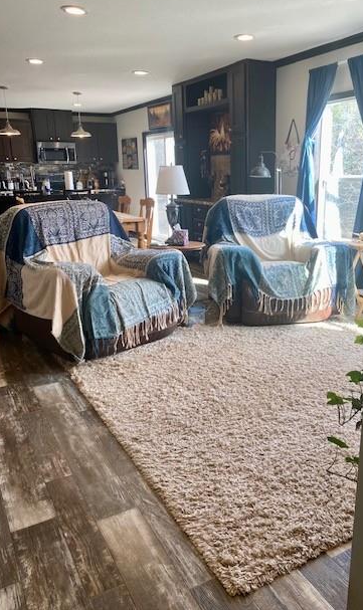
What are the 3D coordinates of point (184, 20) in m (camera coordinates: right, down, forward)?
(0.02, -2.24, 3.77)

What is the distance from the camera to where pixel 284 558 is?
161 cm

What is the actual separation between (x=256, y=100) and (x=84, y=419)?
4059 millimetres

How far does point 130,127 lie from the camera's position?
954cm

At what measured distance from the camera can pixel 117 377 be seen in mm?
3051

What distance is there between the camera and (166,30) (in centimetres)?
405

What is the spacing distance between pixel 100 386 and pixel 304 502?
1472 millimetres

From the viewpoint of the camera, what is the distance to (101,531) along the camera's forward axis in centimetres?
177

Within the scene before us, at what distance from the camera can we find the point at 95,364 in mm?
3272

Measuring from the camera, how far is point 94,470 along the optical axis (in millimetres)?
2129

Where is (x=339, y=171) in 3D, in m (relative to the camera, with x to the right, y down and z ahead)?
(1.59, -1.35, 4.82)

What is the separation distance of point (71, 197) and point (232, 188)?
3.32 meters

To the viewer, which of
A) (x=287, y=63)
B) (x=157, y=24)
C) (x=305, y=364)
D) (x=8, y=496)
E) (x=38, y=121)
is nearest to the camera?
(x=8, y=496)

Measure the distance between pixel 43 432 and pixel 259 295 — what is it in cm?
208

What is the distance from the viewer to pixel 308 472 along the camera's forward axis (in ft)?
6.70

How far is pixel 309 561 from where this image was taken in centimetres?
161

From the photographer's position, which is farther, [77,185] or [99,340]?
[77,185]

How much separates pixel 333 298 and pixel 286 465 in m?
2.32

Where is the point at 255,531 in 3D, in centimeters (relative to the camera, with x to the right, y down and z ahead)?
(27, 82, 173)

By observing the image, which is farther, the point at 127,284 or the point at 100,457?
the point at 127,284

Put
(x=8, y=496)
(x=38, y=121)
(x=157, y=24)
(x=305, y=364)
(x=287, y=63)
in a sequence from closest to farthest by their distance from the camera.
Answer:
(x=8, y=496) < (x=305, y=364) < (x=157, y=24) < (x=287, y=63) < (x=38, y=121)

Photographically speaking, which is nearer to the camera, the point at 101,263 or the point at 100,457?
the point at 100,457

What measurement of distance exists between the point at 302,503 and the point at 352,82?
3.89 metres
